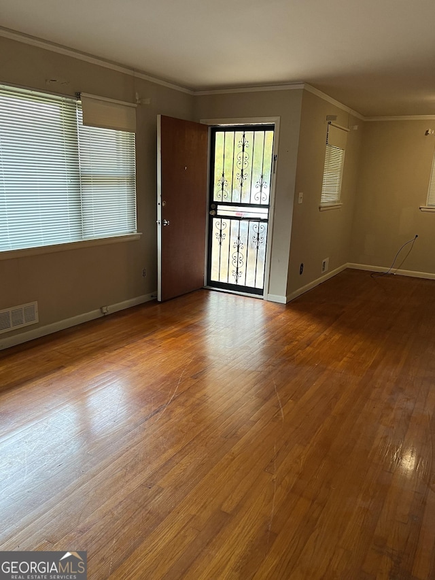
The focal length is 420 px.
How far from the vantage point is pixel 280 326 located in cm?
428

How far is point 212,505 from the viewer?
6.26 feet

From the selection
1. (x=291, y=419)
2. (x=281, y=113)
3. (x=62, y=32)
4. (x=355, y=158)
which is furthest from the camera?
(x=355, y=158)

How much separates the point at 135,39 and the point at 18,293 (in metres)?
2.22

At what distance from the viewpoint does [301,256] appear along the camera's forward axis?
5.29 meters

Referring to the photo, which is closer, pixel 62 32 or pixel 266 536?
pixel 266 536

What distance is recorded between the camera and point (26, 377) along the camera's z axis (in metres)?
3.01

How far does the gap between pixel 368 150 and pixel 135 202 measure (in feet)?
14.4

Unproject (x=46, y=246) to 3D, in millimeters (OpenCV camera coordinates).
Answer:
(-1476, -376, 3605)

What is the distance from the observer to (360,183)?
280 inches

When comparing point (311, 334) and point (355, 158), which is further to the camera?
point (355, 158)

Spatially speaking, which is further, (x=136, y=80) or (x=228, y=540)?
(x=136, y=80)

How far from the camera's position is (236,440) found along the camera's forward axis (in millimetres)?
2381

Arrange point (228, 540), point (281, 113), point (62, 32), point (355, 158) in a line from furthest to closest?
1. point (355, 158)
2. point (281, 113)
3. point (62, 32)
4. point (228, 540)

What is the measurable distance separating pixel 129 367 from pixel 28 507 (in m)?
1.44

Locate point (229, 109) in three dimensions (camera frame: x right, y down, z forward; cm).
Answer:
(14, -214, 495)

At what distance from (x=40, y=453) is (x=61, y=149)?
2.55m

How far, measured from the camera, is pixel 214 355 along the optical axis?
3.52 m

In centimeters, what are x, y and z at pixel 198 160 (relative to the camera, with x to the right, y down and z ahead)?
(-23, -156, 502)

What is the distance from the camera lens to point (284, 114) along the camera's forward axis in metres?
4.61

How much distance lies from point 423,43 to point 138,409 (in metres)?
3.24

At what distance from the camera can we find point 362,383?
313 centimetres

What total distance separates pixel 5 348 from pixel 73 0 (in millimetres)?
2587
